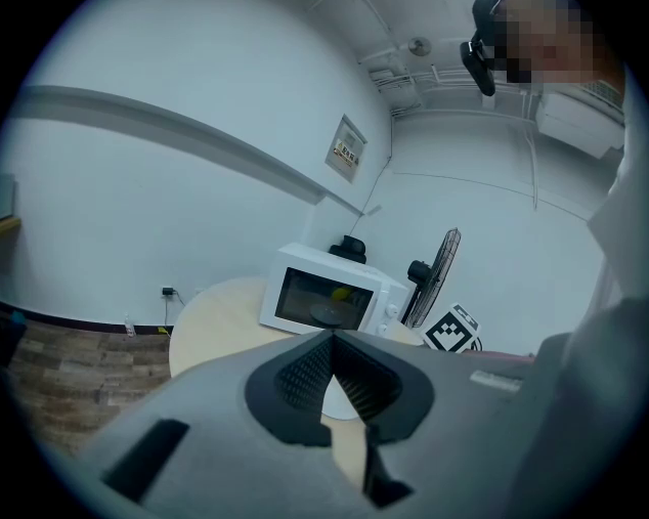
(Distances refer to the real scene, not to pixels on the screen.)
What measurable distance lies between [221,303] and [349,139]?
171.6 cm

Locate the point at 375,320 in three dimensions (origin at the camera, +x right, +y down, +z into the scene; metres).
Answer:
(0.162, 0.199, 0.465)

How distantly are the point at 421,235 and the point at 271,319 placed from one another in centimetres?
157.7

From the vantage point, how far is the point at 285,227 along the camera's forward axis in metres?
1.330

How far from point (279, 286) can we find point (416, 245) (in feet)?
4.924

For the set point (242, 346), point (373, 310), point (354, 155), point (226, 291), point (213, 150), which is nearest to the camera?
point (242, 346)

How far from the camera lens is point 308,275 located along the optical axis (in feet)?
1.408

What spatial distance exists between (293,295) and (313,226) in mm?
1110

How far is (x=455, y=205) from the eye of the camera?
120.6 centimetres

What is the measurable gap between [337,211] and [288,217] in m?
0.540

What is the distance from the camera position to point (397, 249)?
1580mm

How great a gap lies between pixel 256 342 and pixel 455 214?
1.814 metres

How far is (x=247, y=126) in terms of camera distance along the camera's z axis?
2.341 feet

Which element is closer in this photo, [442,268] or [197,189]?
[197,189]

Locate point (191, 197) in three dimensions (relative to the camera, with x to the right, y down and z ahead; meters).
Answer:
(-0.847, -0.393, 0.774)

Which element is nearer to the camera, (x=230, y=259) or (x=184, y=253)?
(x=184, y=253)

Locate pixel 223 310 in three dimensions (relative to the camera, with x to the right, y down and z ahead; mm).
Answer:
(-334, 170, 451)

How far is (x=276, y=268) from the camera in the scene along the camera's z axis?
0.419 meters

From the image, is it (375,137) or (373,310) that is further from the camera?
(375,137)

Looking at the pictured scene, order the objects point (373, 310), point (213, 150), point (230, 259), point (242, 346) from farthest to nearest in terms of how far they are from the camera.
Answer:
point (230, 259)
point (213, 150)
point (373, 310)
point (242, 346)

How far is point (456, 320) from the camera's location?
0.600 ft

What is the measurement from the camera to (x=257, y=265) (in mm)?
1267

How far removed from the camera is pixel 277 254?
0.411 meters
